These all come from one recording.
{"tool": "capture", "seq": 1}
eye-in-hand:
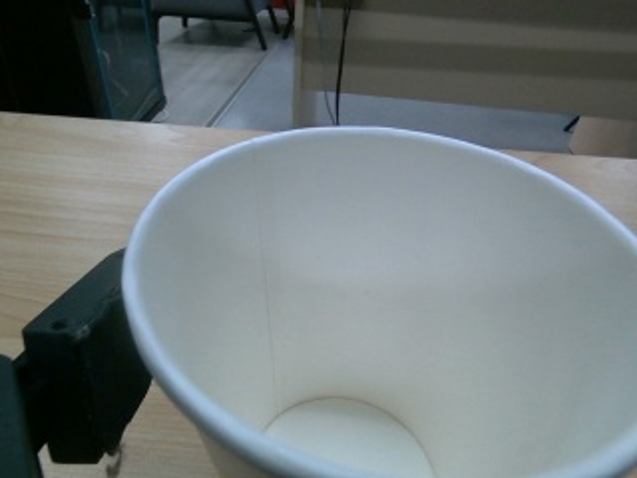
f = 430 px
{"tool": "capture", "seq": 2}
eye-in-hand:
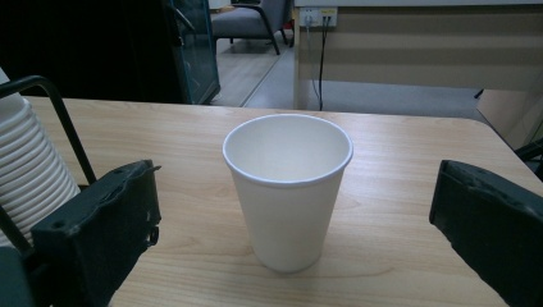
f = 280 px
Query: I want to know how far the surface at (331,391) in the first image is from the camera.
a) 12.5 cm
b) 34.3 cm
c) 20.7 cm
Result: a) 12.5 cm
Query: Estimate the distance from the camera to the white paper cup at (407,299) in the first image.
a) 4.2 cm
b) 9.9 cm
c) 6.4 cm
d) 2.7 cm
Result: b) 9.9 cm
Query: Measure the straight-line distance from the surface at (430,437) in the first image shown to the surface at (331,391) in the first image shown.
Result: 3.1 cm
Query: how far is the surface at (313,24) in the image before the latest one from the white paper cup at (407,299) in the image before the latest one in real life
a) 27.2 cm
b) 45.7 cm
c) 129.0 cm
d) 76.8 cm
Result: c) 129.0 cm
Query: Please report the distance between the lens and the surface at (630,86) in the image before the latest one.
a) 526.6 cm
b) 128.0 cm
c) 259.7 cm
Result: b) 128.0 cm
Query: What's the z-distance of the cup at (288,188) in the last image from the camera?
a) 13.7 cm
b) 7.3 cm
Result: a) 13.7 cm
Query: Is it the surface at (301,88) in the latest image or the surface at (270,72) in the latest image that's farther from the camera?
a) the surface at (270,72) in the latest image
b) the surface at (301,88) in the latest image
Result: a) the surface at (270,72) in the latest image
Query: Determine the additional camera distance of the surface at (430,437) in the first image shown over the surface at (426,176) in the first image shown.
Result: 2.0 cm
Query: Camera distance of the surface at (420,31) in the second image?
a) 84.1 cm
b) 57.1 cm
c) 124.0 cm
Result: c) 124.0 cm
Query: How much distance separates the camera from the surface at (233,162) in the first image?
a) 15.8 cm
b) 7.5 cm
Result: b) 7.5 cm
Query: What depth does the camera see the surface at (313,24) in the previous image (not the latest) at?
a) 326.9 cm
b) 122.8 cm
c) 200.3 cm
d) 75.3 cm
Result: b) 122.8 cm
